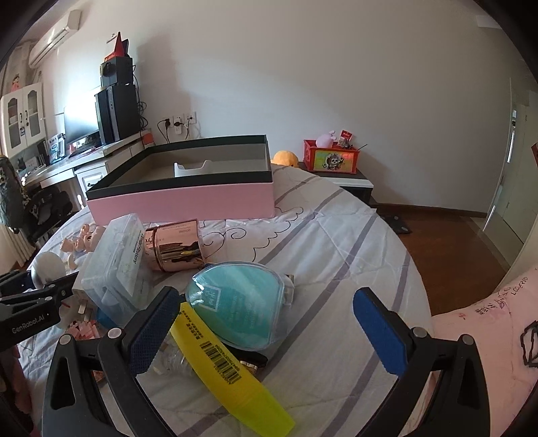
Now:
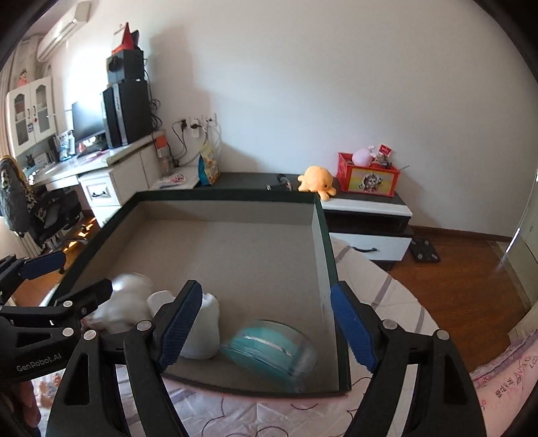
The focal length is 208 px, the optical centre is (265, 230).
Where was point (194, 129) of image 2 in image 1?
[176, 126]
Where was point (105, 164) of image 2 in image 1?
[101, 155]
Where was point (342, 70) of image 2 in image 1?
[304, 68]
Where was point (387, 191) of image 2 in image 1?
[350, 169]
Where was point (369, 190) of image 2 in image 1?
[332, 169]
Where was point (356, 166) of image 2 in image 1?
[318, 148]
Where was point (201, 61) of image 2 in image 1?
[183, 66]
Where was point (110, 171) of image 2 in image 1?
[105, 161]
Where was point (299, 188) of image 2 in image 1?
hidden
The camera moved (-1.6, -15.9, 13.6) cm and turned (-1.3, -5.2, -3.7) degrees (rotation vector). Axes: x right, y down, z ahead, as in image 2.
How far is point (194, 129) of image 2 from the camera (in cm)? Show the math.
In image 1: (176, 126)
Lens distortion: too large to triangulate
Depth ≈ 110.0 cm
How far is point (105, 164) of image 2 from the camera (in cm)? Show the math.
In image 1: (101, 155)
Lens distortion: too large to triangulate
Depth ≈ 71.6 cm
